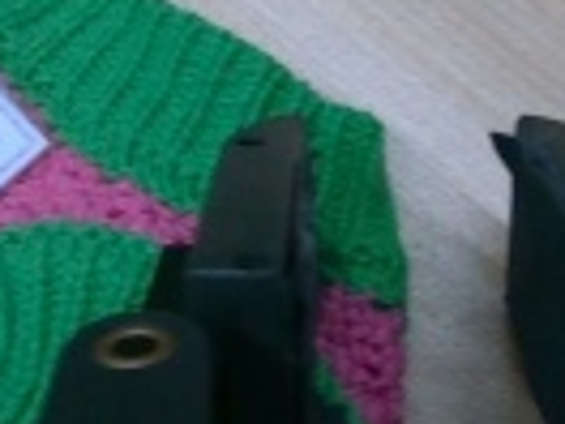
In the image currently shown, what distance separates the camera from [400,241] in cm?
10.6

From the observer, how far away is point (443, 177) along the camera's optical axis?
0.389 feet

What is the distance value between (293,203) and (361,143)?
0.03 m

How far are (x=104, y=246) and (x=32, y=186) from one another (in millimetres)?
25

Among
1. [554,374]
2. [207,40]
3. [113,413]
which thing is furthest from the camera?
[207,40]

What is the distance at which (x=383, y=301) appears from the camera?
3.70 inches

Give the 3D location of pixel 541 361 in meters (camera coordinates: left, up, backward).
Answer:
(-0.024, -0.013, -0.085)

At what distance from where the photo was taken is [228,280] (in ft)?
0.22

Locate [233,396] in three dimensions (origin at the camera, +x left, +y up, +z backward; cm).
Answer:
(0.3, -1.3, -7.0)

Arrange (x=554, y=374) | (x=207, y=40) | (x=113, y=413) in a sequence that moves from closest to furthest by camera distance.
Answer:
1. (x=113, y=413)
2. (x=554, y=374)
3. (x=207, y=40)

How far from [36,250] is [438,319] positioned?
4.5cm

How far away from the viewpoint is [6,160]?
0.385ft

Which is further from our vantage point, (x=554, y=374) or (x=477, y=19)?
(x=477, y=19)

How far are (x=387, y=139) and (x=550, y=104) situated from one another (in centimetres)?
2.2

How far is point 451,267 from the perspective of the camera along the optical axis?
0.371ft

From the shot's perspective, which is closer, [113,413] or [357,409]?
[113,413]

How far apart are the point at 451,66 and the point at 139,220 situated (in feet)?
0.17

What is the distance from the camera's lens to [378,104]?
0.12 m

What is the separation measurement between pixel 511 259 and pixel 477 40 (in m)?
0.04

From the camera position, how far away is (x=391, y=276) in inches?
3.78

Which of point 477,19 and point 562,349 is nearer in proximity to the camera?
point 562,349

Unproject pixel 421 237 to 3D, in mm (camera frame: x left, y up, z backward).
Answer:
(-17, -3, -113)

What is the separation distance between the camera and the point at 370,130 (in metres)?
0.11
